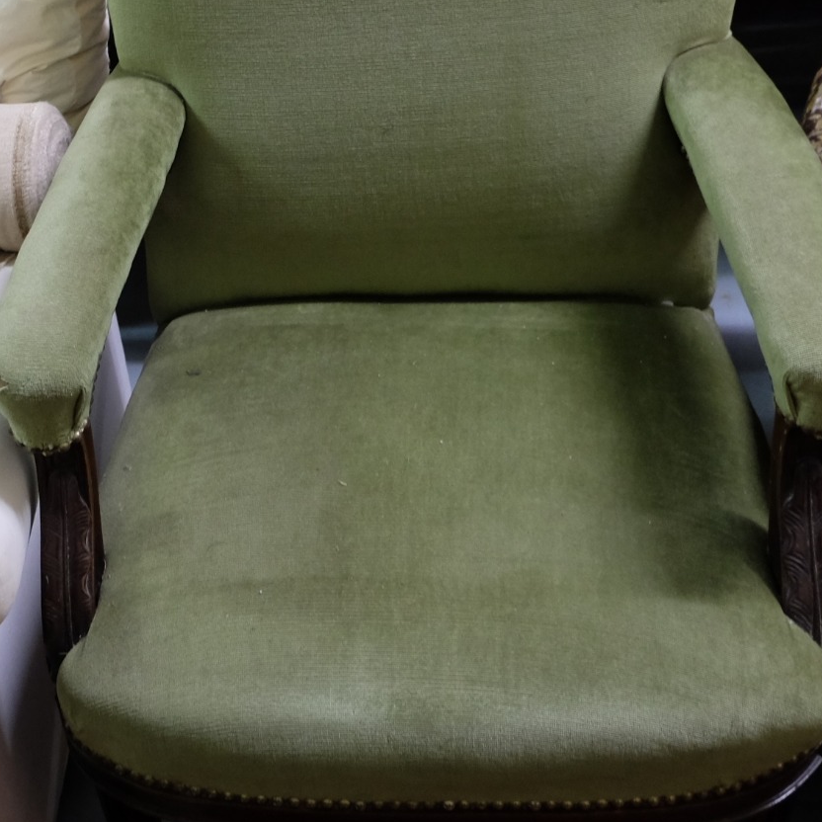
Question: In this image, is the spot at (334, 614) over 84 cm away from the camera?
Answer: Yep

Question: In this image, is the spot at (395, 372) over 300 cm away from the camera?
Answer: Nope

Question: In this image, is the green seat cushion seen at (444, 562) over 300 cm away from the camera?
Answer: Nope

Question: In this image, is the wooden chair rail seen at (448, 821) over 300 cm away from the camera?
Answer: Nope

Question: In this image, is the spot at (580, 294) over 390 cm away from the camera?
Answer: Nope

